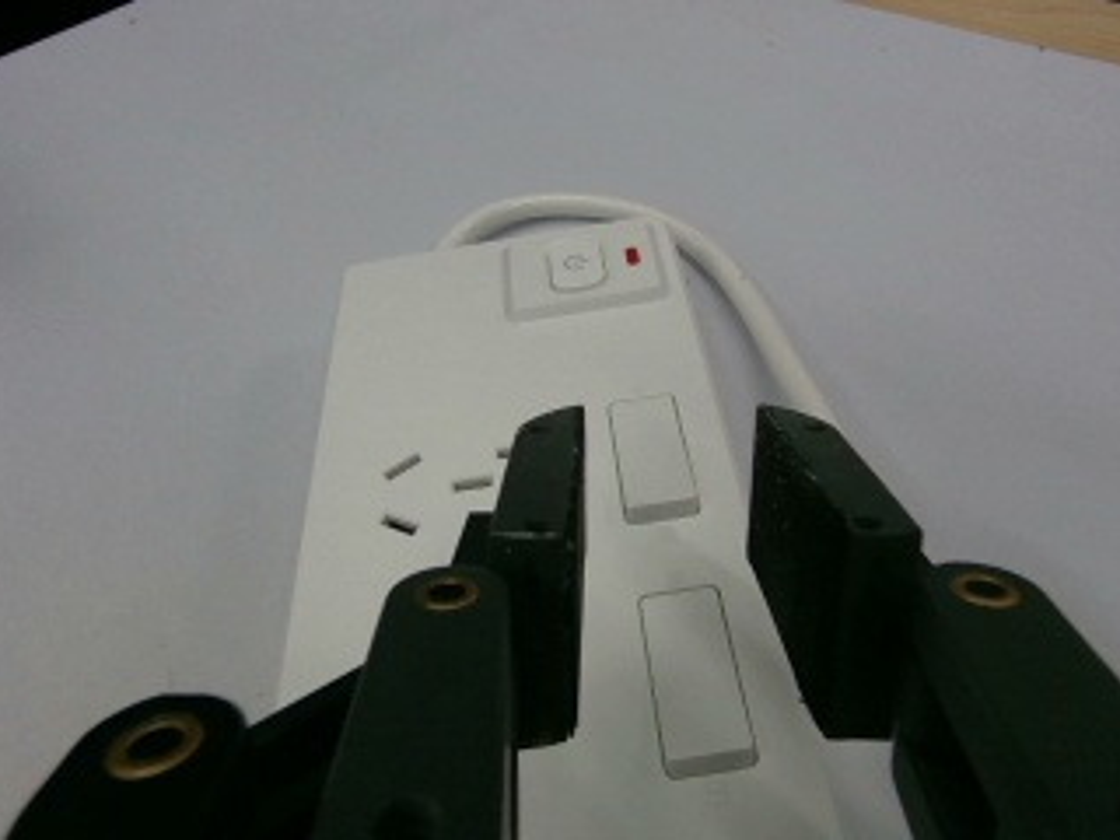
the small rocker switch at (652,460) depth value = 6 inches
